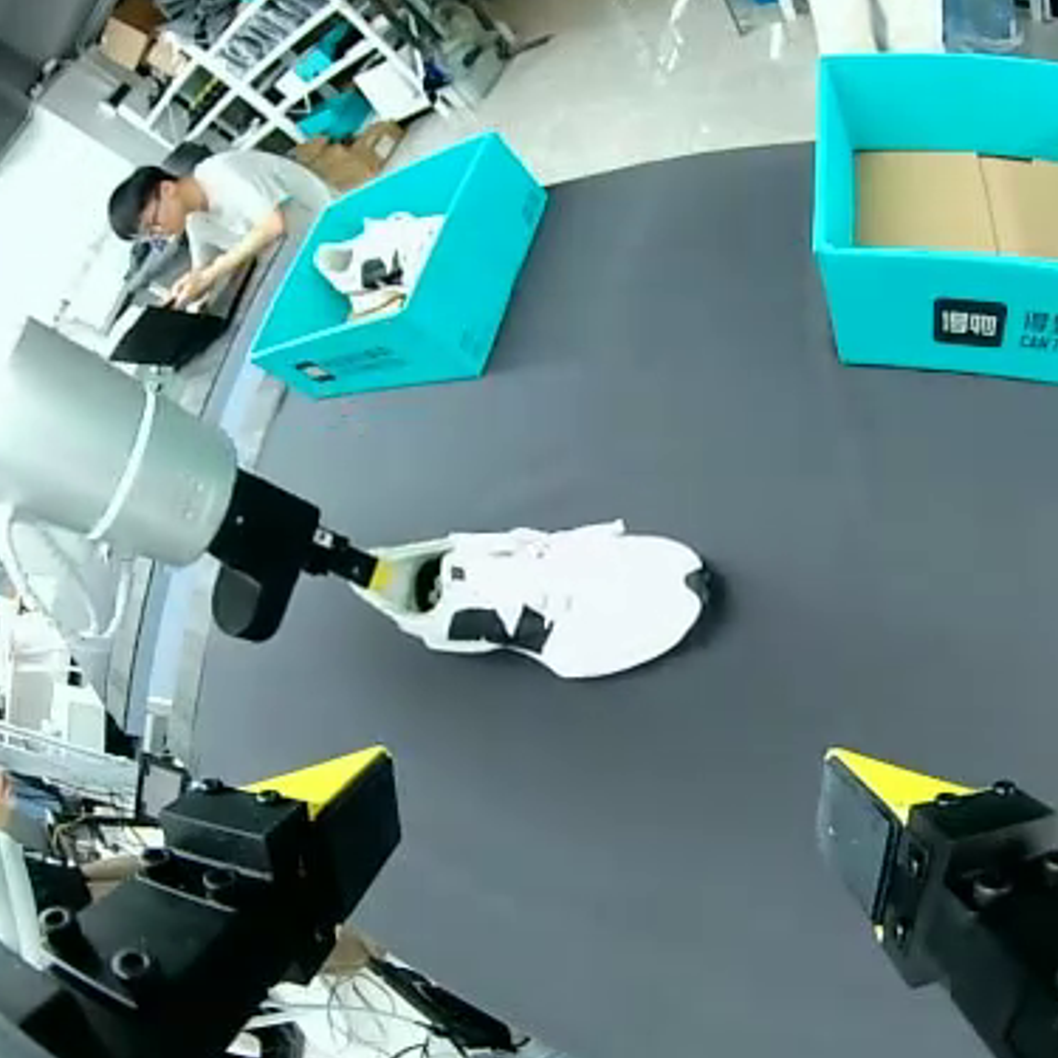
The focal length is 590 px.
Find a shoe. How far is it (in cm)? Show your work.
Location: (596, 599)
Endpoints: (529, 532), (539, 661)
Apparent size = √((539 - 529)² + (661 - 532)²) = 129 px
Real size ≈ 10.7 cm
Depth = focal length · real size / apparent size = 590 · 10.7 / 129 = 48.9 cm
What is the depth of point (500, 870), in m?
0.475
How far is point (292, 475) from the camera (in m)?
0.797
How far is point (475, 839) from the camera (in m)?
0.496
